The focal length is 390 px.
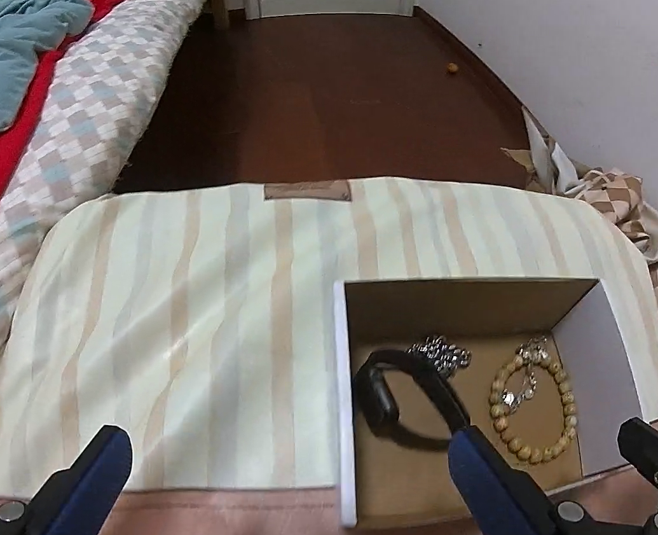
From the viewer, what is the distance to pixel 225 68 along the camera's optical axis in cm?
144.8

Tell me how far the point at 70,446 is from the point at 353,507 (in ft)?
0.643

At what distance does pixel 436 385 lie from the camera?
0.755 ft

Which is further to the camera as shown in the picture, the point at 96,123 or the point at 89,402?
the point at 96,123

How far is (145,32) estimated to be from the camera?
624 millimetres

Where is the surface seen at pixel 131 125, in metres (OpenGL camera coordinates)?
(-0.265, 0.207, -0.468)

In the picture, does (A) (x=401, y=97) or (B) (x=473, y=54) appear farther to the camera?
(B) (x=473, y=54)

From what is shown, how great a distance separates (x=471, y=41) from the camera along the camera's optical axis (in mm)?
1473

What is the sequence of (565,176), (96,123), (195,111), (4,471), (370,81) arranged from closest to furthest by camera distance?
(4,471) < (96,123) < (565,176) < (195,111) < (370,81)

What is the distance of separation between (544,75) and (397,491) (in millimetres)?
1351

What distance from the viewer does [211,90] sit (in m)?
1.332

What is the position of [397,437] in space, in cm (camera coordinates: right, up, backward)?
(4.4, -10.2, -22.1)

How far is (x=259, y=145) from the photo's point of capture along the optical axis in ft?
3.657

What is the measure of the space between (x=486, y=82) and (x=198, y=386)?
5.436ft

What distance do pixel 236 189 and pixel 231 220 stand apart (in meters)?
0.043

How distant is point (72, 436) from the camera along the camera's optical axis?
0.665 feet

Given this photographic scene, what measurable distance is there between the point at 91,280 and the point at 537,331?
0.357 meters

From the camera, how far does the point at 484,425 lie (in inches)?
8.93

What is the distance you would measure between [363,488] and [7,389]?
0.904 feet

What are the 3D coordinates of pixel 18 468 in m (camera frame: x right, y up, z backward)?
(-0.217, -0.136, -0.182)

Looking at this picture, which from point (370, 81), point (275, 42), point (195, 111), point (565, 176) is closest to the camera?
point (565, 176)

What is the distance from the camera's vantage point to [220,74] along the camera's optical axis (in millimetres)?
1409

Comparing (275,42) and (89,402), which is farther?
(275,42)
